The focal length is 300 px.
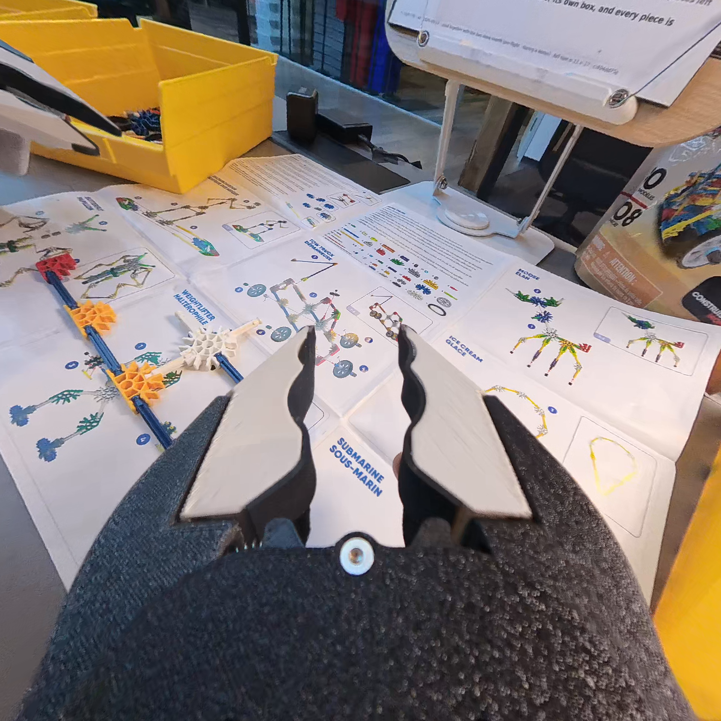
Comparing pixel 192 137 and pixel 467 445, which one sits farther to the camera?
pixel 192 137

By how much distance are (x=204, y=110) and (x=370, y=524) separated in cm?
44.5

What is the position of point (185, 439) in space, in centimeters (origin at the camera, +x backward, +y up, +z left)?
(-7.8, -2.1, 4.5)

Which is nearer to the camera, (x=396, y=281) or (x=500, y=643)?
(x=500, y=643)

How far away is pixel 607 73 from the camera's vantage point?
0.24 m

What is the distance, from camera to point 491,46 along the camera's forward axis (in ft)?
0.92

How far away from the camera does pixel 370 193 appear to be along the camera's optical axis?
16.86 inches

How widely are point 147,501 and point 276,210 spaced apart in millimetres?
368

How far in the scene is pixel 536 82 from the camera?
264 millimetres

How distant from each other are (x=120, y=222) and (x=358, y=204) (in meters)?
0.27

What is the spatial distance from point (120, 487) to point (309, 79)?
17.425 feet

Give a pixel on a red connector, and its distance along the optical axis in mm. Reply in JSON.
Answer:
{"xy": [56, 265], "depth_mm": 246}

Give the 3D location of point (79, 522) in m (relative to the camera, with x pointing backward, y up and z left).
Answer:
(-0.147, -0.079, 0.137)

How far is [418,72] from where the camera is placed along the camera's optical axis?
15.628 ft

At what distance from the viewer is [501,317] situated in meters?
0.29

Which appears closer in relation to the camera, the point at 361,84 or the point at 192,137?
the point at 192,137

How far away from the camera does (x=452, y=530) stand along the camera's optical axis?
0.07 m

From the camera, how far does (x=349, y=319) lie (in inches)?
10.49
